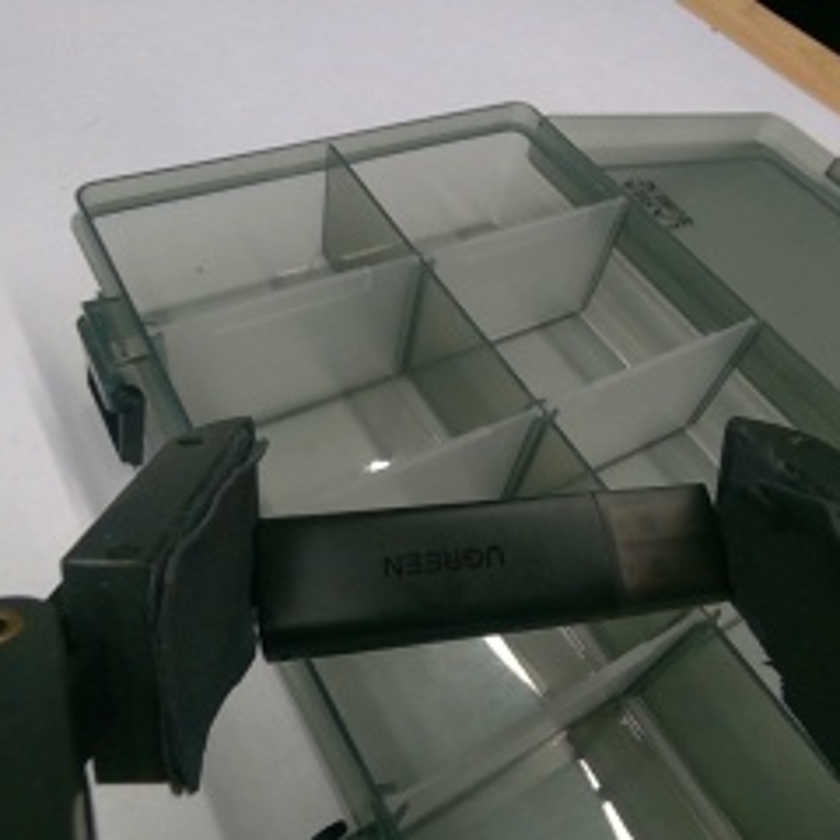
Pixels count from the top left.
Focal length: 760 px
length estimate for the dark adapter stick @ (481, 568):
53mm
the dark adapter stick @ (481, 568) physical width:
14mm
